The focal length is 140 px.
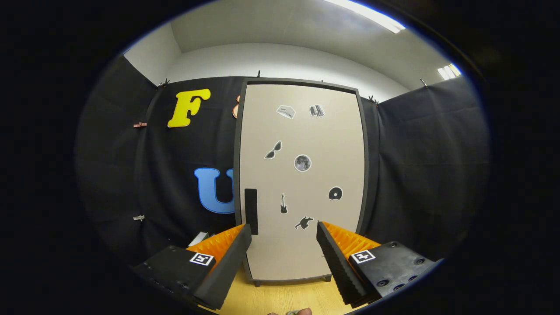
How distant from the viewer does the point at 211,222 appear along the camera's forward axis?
2.366 feet

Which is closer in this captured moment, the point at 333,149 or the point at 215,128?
the point at 333,149

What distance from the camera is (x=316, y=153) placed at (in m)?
0.338

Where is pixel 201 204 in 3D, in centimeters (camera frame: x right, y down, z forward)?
(-48.8, 28.4, 72.0)

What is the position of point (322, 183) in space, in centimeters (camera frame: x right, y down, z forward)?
(9.3, 5.5, 33.4)

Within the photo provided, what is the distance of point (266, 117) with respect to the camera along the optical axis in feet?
1.093

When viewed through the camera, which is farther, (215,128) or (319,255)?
(215,128)

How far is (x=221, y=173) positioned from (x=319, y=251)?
668mm

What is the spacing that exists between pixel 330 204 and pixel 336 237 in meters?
0.236

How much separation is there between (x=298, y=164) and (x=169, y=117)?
0.969 m

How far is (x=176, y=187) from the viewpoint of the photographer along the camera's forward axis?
69.1 cm

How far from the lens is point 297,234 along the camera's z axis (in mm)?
318

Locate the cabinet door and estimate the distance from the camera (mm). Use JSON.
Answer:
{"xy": [302, 175], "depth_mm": 331}

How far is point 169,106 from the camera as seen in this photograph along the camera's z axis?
0.698m

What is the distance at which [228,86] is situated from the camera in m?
0.785

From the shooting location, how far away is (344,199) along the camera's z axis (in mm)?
336

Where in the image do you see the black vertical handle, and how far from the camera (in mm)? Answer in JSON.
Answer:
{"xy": [251, 211], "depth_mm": 316}

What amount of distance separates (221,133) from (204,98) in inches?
12.98
